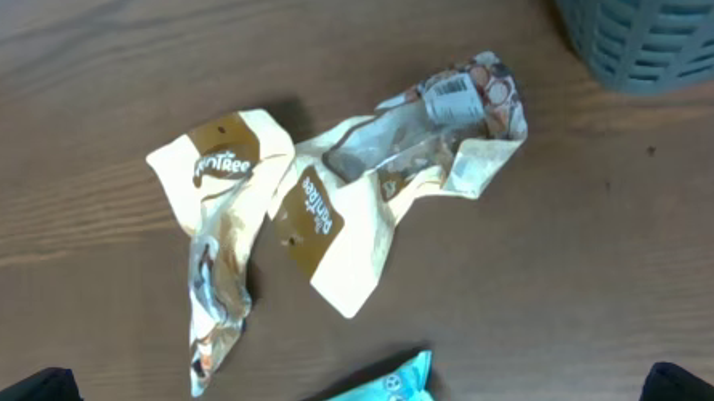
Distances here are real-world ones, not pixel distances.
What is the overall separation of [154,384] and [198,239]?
0.15 metres

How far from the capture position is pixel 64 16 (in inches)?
22.73

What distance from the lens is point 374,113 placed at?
443mm

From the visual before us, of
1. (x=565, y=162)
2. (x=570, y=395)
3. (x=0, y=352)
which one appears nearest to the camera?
(x=570, y=395)

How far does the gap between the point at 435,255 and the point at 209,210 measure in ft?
0.58

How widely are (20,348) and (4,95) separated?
0.956 ft

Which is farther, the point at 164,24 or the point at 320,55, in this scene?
the point at 164,24

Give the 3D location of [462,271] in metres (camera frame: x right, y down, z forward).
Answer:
(0.078, 0.053, 0.393)

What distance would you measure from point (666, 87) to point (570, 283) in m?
0.15

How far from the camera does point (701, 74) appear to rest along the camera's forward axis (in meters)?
0.36

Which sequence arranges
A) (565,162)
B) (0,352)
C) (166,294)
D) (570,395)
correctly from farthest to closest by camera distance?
(0,352) → (166,294) → (565,162) → (570,395)

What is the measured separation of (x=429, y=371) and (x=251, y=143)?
0.22 metres

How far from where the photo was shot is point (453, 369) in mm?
377

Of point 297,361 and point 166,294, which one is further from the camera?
point 166,294

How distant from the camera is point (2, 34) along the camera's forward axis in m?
0.60

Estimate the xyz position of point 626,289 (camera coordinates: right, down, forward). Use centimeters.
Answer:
(18.3, 6.1, 36.3)

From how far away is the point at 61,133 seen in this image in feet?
1.75

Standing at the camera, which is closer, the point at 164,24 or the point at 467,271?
the point at 467,271

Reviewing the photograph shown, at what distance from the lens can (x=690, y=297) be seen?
13.87 inches

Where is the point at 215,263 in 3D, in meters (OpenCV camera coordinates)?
(-0.107, 0.048, 0.388)

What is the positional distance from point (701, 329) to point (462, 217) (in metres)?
0.17

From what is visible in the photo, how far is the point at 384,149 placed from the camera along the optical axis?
40.8 centimetres

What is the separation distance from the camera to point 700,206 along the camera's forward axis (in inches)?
14.35
